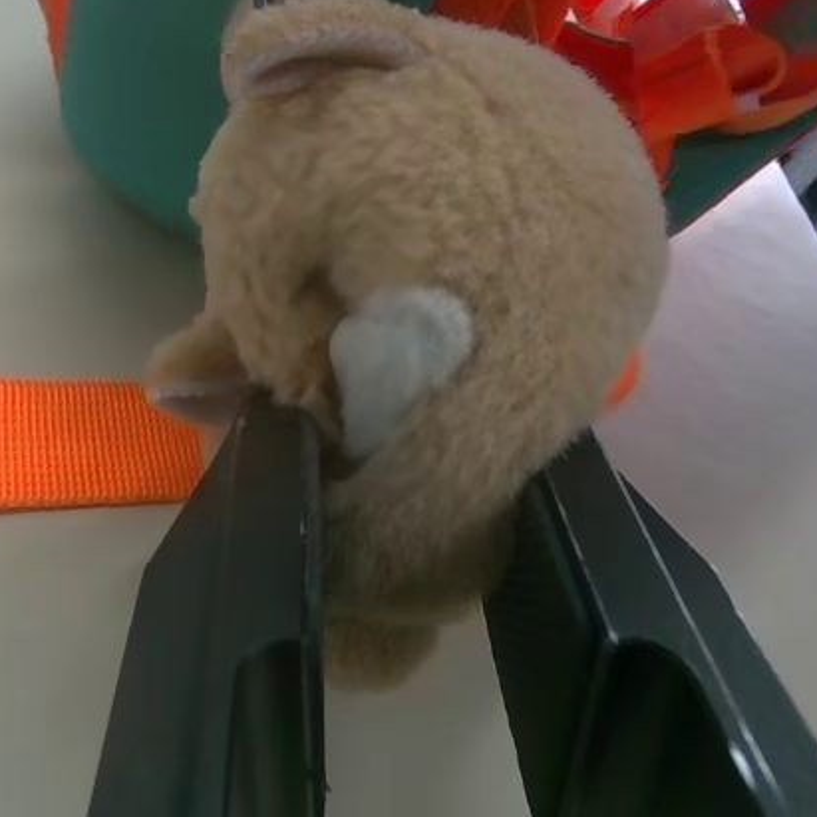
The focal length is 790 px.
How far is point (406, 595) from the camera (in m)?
0.07
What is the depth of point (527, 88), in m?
0.08
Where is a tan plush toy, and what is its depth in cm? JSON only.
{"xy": [426, 205], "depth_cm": 7.1}
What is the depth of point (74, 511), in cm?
13.4
